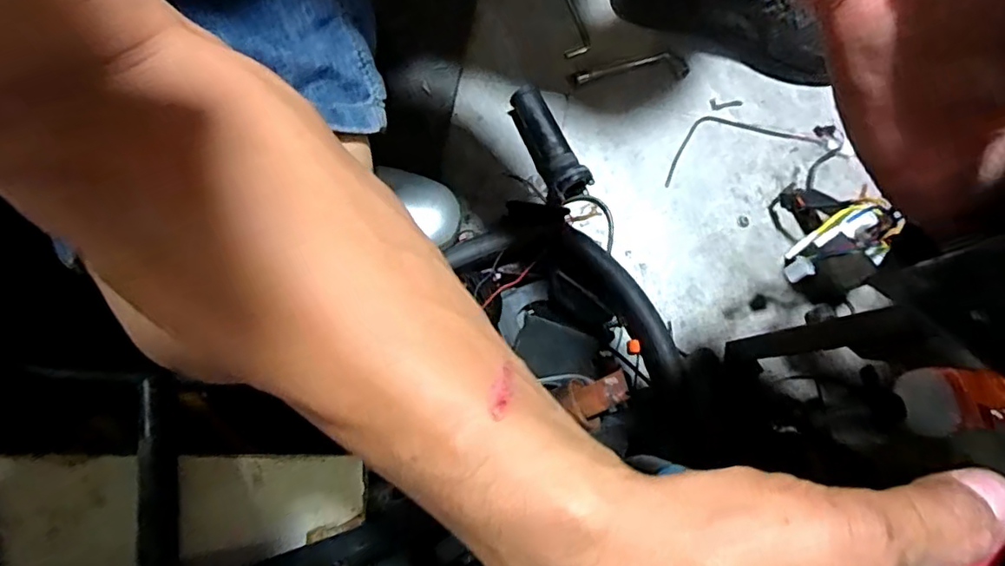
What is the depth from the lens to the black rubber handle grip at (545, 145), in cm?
63.5
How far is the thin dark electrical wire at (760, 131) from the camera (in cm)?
65.2
